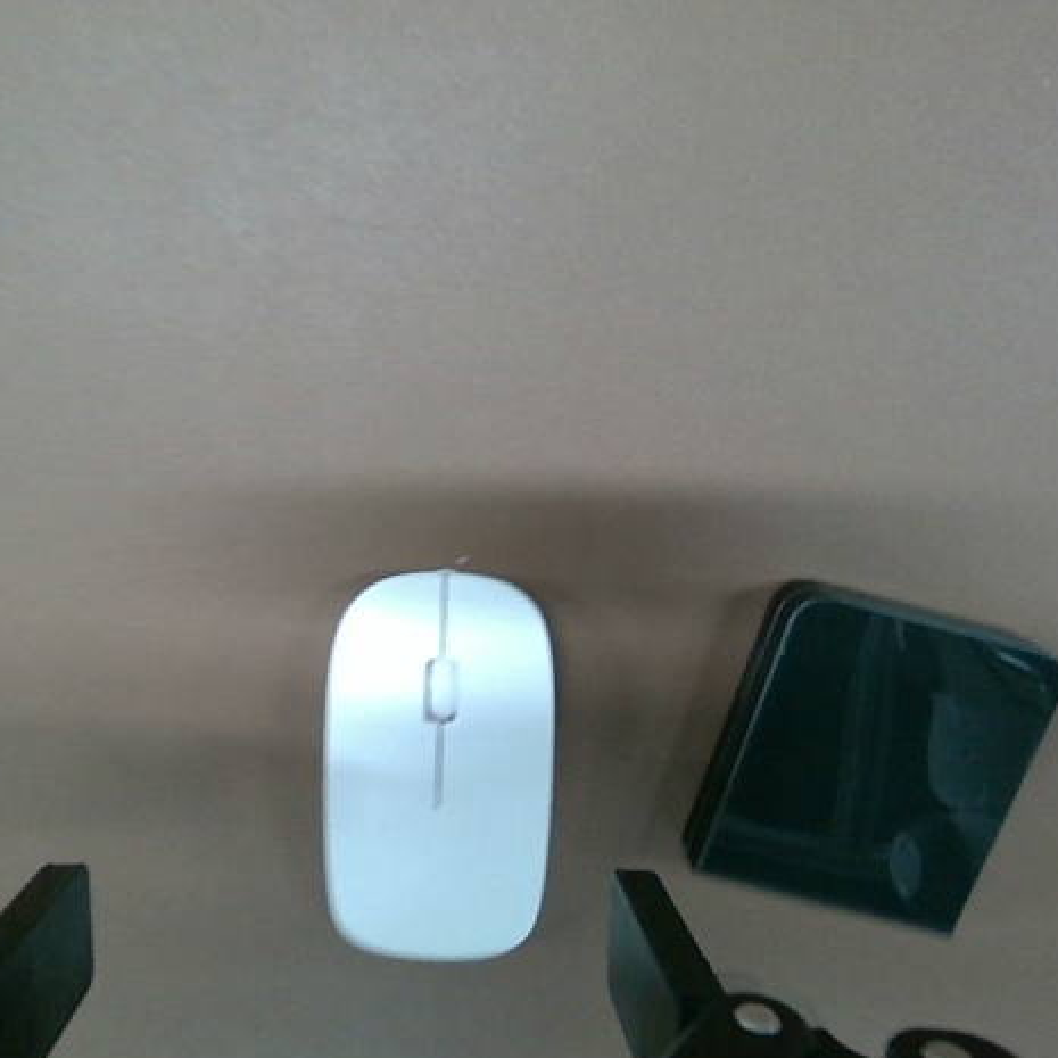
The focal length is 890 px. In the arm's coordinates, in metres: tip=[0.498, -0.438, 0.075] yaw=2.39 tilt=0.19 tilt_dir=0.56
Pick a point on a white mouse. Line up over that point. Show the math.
White mouse: pixel (440, 763)
Spot straight below the gripper: (378, 734)
Error right in the picture ≈ 0.016 m
Error up in the picture ≈ -0.008 m
Picture right, in the arm's axes = (cos(yaw), sin(yaw)) = (cos(2.39), sin(2.39)) = (-0.731, 0.683)
Picture up, in the arm's axes = (-sin(yaw), cos(yaw)) = (-0.683, -0.731)
Move = error right × picture right + error up × picture up = 0.016 × (-0.731, 0.683) + (-0.008) × (-0.683, -0.731) = (-0.006, 0.017) m
New position = tip + move = (0.498, -0.438) + (-0.006, 0.017) = (0.492, -0.421) m
Length of the move = √((-0.006)² + 0.017²) = 0.018 m
Lined up before the move (within 0.02 m)? 0.018 < 0.02, so yes
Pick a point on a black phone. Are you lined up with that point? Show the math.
Black phone: pixel (872, 761)
Spot straight below the gripper: (378, 734)
Error right in the picture ≈ 0.130 m
Error up in the picture ≈ -0.013 m
Picture right, in the arm's axes = (cos(yaw), sin(yaw)) = (cos(2.39), sin(2.39)) = (-0.731, 0.683)
Picture up, in the arm's axes = (-sin(yaw), cos(yaw)) = (-0.683, -0.731)
Move = error right × picture right + error up × picture up = 0.130 × (-0.731, 0.683) + (-0.013) × (-0.683, -0.731) = (-0.086, 0.098) m
New position = tip + move = (0.498, -0.438) + (-0.086, 0.098) = (0.412, -0.340) m
Length of the move = √((-0.086)² + 0.098²) = 0.130 m
Lined up (within 0.02 m)? 0.130 ≥ 0.02, so no
